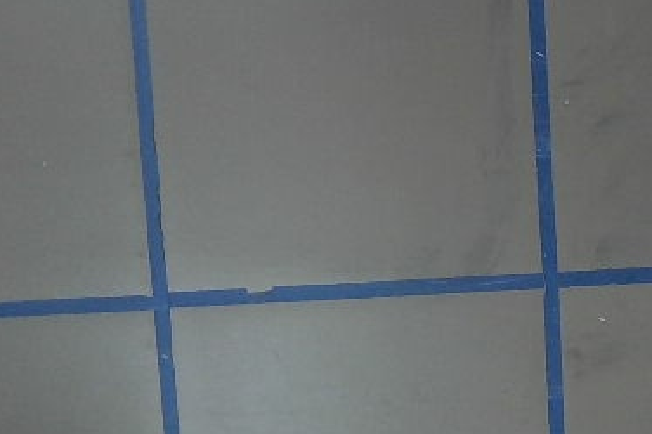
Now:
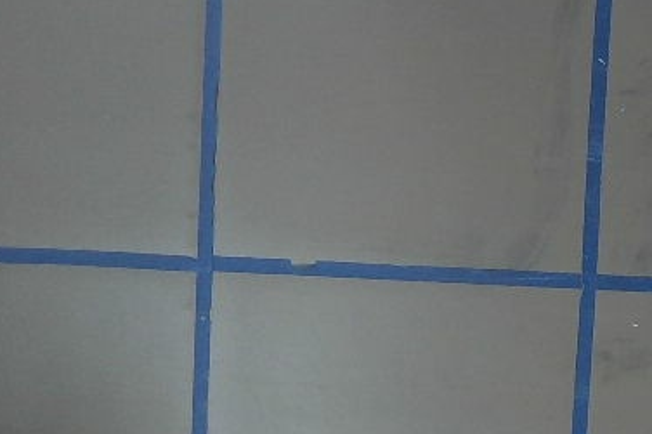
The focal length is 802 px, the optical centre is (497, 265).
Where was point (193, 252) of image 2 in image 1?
[147, 291]
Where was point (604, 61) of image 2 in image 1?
[542, 54]
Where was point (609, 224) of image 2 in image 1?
[565, 220]
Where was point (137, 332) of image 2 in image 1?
[101, 377]
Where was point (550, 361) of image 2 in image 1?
[519, 365]
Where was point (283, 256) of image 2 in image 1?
[239, 285]
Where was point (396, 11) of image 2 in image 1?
[325, 25]
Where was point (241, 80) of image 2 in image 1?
[176, 112]
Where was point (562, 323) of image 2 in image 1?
[528, 325]
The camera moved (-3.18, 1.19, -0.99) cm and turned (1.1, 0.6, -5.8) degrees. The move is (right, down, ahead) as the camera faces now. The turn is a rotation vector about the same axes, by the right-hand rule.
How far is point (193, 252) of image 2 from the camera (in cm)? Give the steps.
In image 1: (147, 291)
Lens distortion: small
Corrected for the turn = (147, 291) rotated by (-1.1, -0.6, 5.8) degrees = (135, 270)
Disparity in x = 135 − 193 = -58 px
Pixels from centre = 135 − 497 = -362 px
Depth = (focal length × move right − pixels from centre × move ahead) ÷ disparity = (802 × (-3.18) − (-362) × (-0.99)) ÷ (-58) = (-2550.36 − 358.38) ÷ (-58) = -2908.74 ÷ (-58) = 50.2 cm
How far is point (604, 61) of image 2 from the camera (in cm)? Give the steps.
In image 1: (542, 54)
Lens distortion: small
Corrected for the turn = (542, 54) rotated by (-1.1, -0.6, 5.8) degrees = (554, 76)
Disparity in x = 554 − 604 = -50 px
Pixels from centre = 554 − 497 = 57 px
Depth = (focal length × move right − pixels from centre × move ahead) ÷ disparity = (802 × (-3.18) − 57 × (-0.99)) ÷ (-50) = (-2550.36 − (-56.43)) ÷ (-50) = -2493.93 ÷ (-50) = 49.9 cm
